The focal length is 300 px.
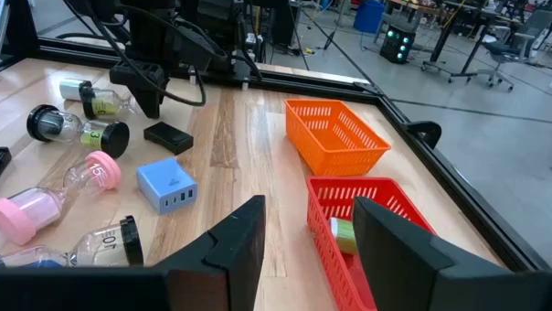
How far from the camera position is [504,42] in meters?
4.588

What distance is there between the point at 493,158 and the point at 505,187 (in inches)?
18.73

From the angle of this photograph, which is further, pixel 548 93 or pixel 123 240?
pixel 548 93

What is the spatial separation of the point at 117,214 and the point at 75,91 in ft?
0.869

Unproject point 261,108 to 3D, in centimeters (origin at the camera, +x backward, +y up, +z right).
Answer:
(-57.4, 9.1, -2.7)

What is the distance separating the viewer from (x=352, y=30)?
5.534 meters

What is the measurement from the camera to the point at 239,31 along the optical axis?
571mm

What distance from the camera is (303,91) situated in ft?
2.183

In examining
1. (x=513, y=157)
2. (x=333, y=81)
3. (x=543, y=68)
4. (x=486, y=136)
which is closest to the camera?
(x=333, y=81)

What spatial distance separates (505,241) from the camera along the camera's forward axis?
35.5 centimetres

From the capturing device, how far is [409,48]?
14.685 ft

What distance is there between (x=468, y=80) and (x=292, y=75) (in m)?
5.115

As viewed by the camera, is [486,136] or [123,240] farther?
[486,136]

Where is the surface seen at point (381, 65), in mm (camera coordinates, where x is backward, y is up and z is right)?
(-4413, 1352, 1585)

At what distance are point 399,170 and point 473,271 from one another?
1.499 feet

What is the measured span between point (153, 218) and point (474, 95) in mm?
4851

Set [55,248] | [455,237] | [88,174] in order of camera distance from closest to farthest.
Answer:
[55,248], [88,174], [455,237]

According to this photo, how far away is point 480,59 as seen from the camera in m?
5.228

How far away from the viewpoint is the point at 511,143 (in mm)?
3054

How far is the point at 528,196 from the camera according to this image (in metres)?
2.259

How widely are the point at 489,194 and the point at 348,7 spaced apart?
456.5cm

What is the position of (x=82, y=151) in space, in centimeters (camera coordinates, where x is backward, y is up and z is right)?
(-37.9, 0.5, -24.6)

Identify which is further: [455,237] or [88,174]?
[455,237]
